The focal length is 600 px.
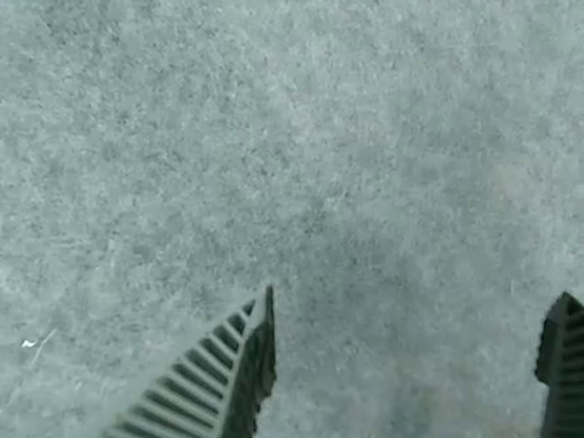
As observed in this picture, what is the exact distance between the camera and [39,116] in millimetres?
162

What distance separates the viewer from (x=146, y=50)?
166 mm

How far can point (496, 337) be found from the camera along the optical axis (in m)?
0.202

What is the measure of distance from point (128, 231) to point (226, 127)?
0.131ft

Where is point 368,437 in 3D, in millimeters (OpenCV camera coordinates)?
(25, 70, 195)

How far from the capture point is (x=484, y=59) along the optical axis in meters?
0.191

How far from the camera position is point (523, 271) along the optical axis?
7.97 inches

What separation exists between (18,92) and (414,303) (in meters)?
0.130

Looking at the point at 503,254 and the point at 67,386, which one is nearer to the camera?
the point at 67,386

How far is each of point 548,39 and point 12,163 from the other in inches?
6.58

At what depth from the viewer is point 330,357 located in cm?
18.9

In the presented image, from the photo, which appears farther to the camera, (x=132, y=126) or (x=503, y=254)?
(x=503, y=254)

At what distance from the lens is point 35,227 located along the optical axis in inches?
6.48

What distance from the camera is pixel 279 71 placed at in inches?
6.90

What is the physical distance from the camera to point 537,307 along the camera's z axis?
0.205m

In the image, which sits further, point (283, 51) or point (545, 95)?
point (545, 95)

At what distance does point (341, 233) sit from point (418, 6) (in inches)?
2.91

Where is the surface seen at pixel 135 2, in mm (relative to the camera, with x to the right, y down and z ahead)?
(-42, -58, 164)

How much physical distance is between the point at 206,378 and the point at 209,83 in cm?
9.6

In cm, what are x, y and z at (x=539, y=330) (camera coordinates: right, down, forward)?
(8.6, 3.9, 20.6)

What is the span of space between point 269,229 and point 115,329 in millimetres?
51
